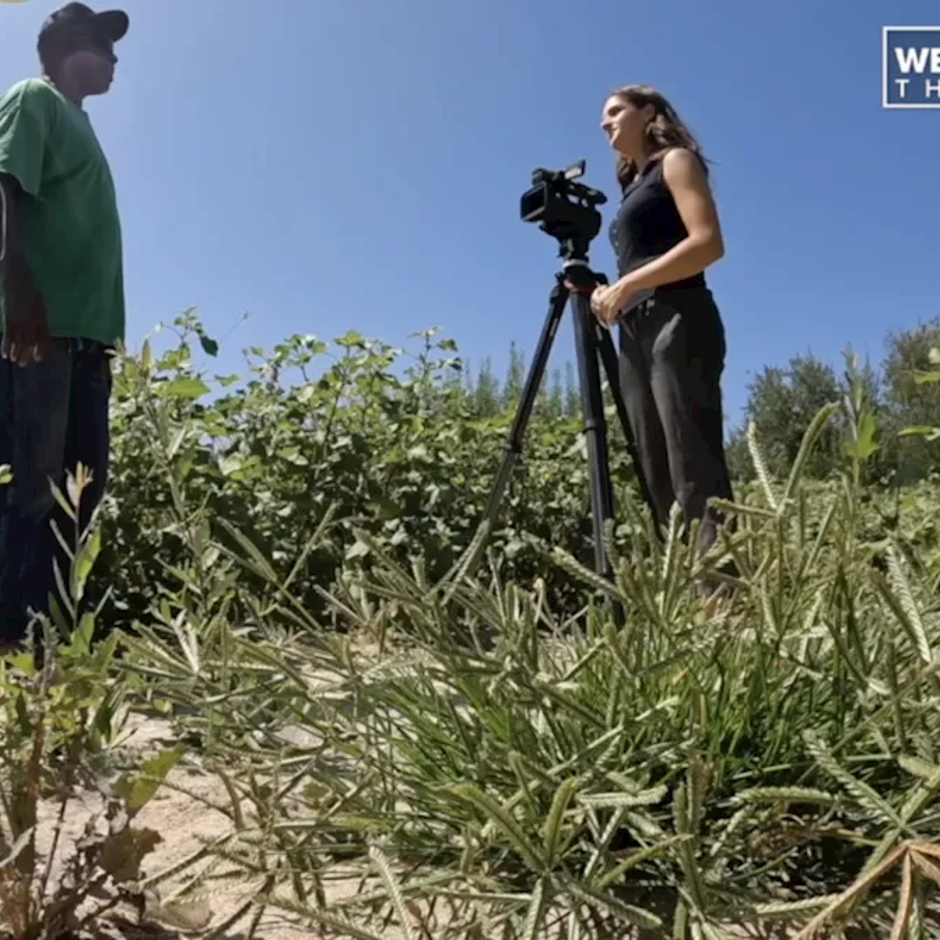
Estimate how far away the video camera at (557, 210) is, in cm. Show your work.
Opposite edges: (579, 160), (579, 260)
Actual size ≈ 27.9 cm
Apparent size = 260 - 160 = 100 px
Focal length ≈ 1070 px
Depth = focal length · actual size / apparent size = 1070 · 27.9 / 100 = 298.5 cm
